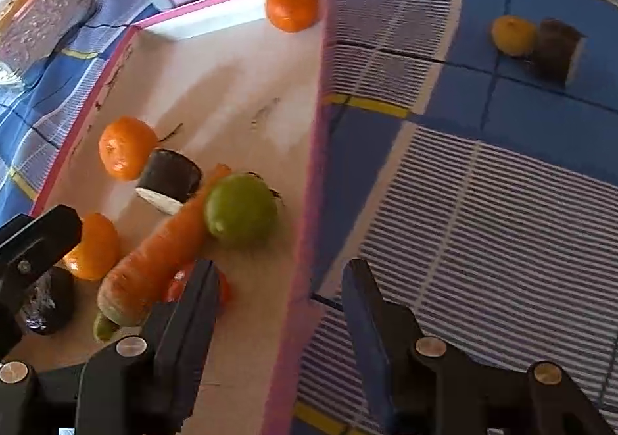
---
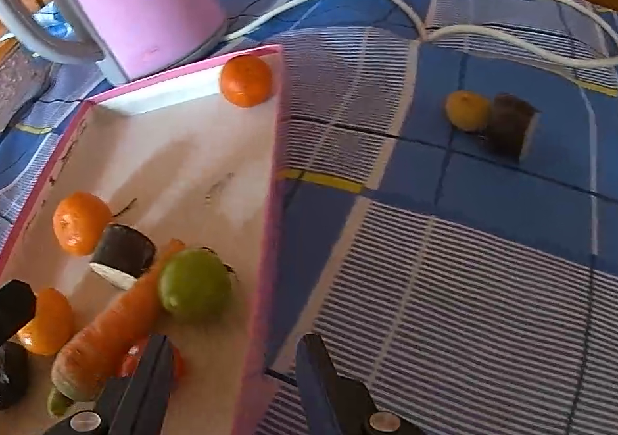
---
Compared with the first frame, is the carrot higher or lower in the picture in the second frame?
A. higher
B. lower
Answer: B. lower
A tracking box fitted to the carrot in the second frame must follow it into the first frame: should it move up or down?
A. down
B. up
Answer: B. up
